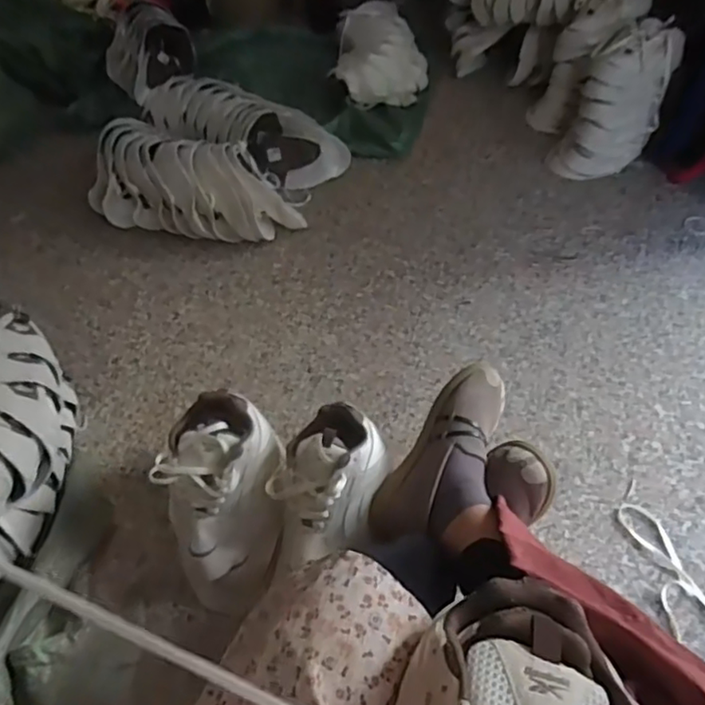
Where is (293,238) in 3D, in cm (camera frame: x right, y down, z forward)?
(-11.9, -23.2, 122.3)

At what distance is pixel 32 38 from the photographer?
55.67 inches

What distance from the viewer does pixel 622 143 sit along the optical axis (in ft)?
4.225

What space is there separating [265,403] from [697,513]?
2.139 feet

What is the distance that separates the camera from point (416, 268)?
3.803ft

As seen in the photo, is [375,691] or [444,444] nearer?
[375,691]

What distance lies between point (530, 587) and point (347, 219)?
996 millimetres

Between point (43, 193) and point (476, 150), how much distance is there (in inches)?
38.48

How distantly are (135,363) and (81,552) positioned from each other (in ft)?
1.115

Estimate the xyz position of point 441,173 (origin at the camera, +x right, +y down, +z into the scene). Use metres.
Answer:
(0.197, -0.397, 1.338)

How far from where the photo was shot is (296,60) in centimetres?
166.9

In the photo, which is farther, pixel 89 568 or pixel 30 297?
pixel 30 297

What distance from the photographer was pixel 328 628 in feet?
1.156

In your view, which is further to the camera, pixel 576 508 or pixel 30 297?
pixel 30 297

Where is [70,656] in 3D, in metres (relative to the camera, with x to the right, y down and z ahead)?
(-0.344, 0.371, 0.735)

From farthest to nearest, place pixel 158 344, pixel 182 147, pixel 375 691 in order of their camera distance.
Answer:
pixel 182 147
pixel 158 344
pixel 375 691

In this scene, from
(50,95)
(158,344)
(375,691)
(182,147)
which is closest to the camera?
(375,691)

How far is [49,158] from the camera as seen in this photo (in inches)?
54.54

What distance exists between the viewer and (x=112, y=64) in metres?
1.593

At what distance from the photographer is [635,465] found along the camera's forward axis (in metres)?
0.889

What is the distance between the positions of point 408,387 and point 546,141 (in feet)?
2.587

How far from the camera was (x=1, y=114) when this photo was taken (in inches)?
53.67

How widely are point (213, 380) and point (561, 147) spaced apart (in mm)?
948
